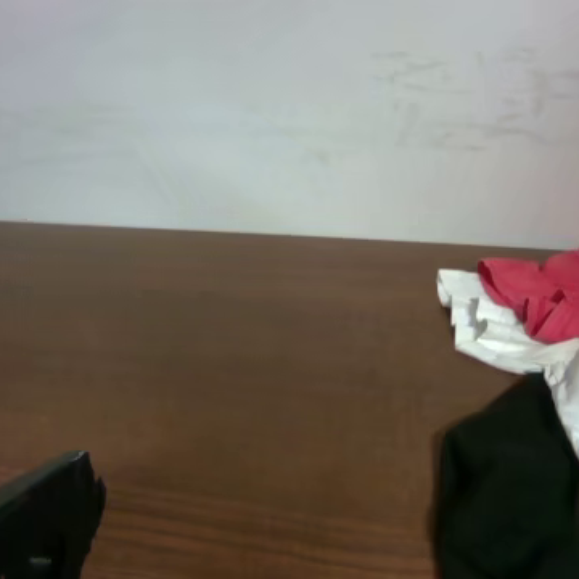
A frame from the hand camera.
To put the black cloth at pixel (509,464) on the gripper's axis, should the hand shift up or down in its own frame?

down

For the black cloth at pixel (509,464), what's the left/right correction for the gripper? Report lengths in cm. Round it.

9 cm right

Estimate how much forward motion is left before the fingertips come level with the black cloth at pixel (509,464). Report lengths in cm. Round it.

approx. 15 cm

